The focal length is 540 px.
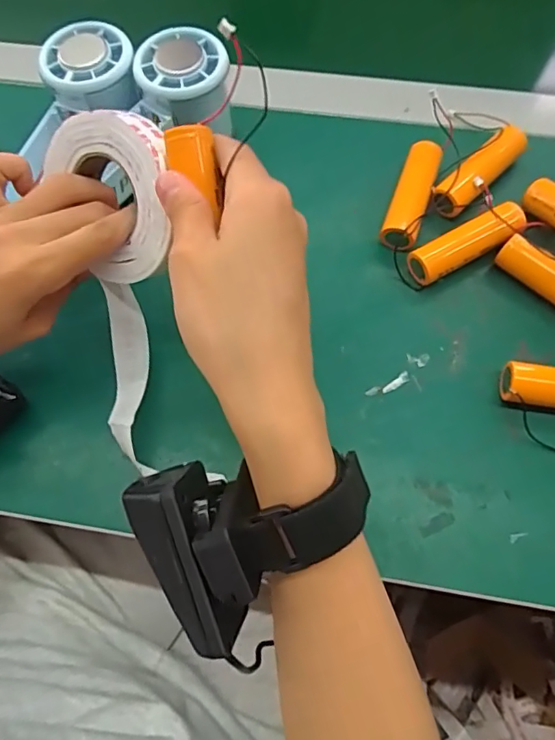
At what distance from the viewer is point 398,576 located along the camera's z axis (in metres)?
0.270

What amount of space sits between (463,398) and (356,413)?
6.1cm

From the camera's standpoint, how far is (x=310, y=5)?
1.001 m

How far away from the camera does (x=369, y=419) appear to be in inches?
11.86

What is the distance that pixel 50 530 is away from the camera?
42.4cm

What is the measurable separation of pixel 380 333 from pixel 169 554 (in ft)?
0.582

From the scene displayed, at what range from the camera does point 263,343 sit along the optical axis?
191 mm

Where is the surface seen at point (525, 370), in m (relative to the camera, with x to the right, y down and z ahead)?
(0.133, 0.000, 0.287)

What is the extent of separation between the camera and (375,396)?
306 mm

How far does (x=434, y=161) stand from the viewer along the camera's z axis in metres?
0.342

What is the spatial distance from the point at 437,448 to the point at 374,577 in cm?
10.4

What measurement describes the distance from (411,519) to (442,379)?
0.263 feet

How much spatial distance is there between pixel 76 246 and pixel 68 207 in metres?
0.025

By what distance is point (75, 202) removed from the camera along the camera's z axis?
0.259 metres

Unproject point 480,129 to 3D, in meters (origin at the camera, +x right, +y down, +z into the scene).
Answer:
(0.142, -0.167, 0.370)

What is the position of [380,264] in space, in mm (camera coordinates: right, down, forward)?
(66, -67, 338)

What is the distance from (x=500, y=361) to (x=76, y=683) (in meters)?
0.332

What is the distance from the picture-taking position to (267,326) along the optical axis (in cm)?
19.2
